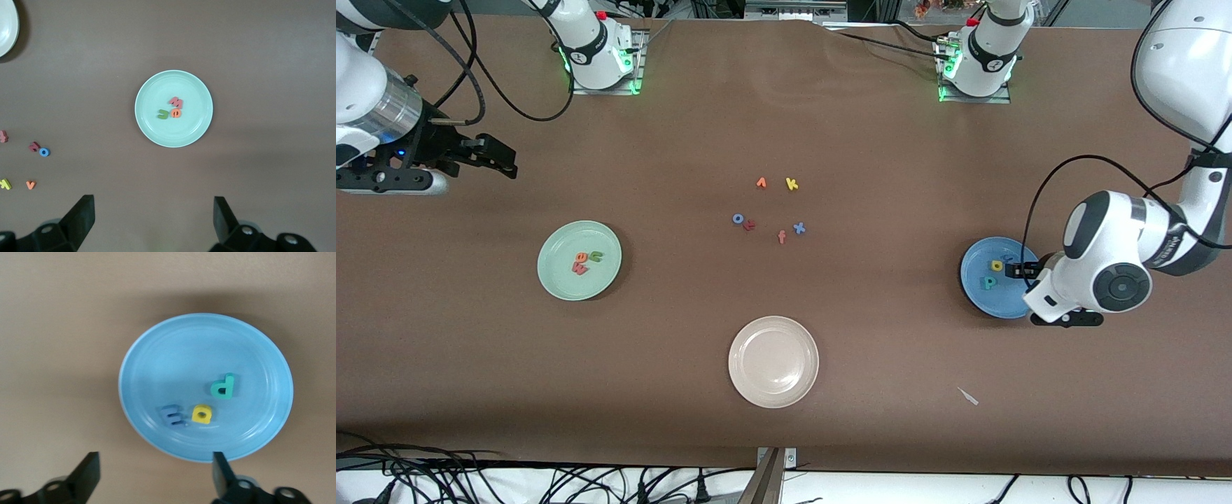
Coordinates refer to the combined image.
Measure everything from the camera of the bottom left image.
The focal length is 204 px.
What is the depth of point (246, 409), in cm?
24.9
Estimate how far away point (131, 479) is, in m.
0.355
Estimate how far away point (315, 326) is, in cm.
20.2
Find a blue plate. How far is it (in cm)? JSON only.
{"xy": [158, 357], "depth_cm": 23.8}
